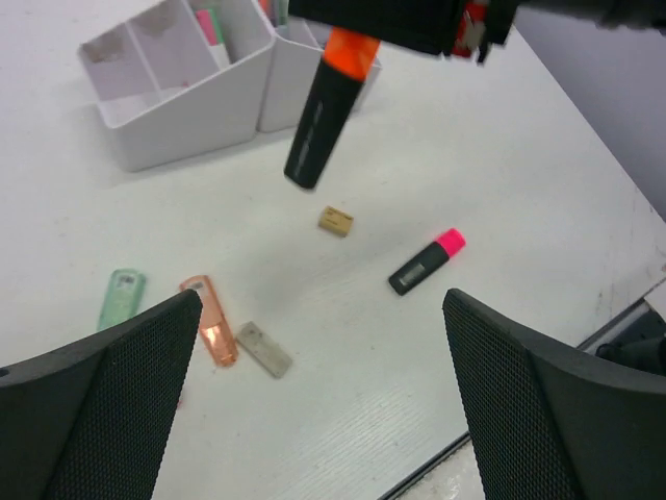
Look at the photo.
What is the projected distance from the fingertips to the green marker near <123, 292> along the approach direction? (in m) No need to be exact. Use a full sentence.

The axial distance from the jaws to the green marker near <123, 292> is 0.13 metres.

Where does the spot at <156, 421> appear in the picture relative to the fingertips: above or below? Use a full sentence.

The spot at <156, 421> appears below the fingertips in the picture.

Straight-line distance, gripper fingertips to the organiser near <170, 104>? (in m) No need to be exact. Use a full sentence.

The organiser near <170, 104> is located 0.28 metres from the end effector's fingertips.

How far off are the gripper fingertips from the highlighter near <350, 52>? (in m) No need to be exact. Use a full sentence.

Measured at the fingertips, my distance to the highlighter near <350, 52> is 0.13 metres.

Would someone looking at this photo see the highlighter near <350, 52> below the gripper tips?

No.

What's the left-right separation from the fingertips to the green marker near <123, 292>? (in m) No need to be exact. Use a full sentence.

The lateral move that lines the hand up with the green marker near <123, 292> is 0.18 metres left.

